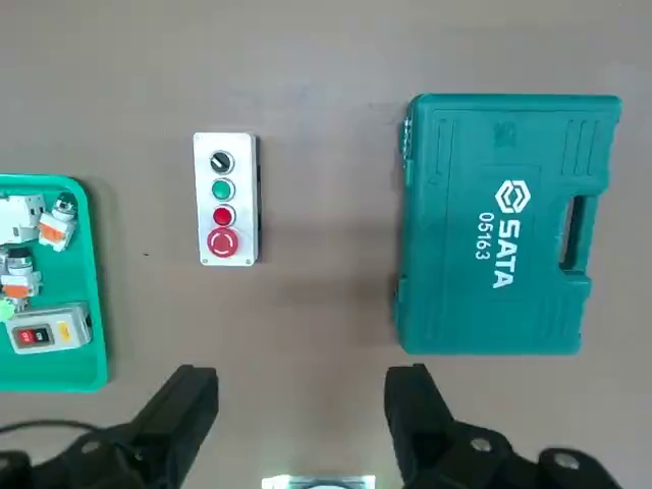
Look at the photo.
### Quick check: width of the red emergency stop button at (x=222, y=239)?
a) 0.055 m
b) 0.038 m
b

